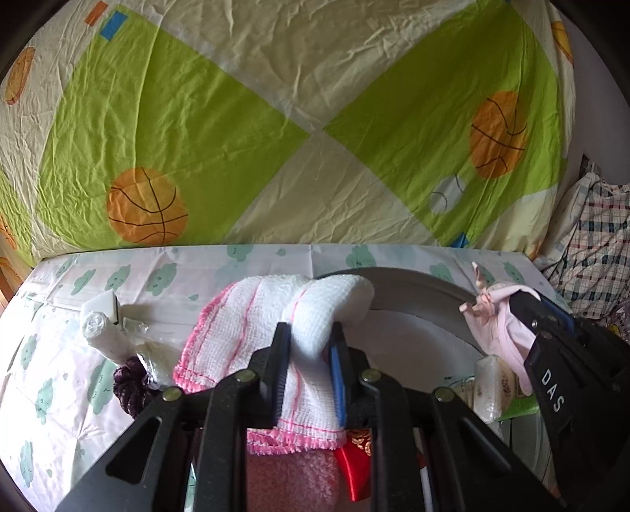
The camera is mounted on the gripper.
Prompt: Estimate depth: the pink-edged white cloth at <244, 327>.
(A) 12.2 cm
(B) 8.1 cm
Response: A

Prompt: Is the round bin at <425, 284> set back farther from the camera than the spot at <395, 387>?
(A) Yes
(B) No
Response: A

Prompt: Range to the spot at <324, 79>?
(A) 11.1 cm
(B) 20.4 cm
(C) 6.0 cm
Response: B

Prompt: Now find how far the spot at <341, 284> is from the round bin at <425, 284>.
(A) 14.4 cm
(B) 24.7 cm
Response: A

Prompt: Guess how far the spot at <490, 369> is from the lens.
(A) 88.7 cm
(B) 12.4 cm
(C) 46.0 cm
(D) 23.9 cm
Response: B

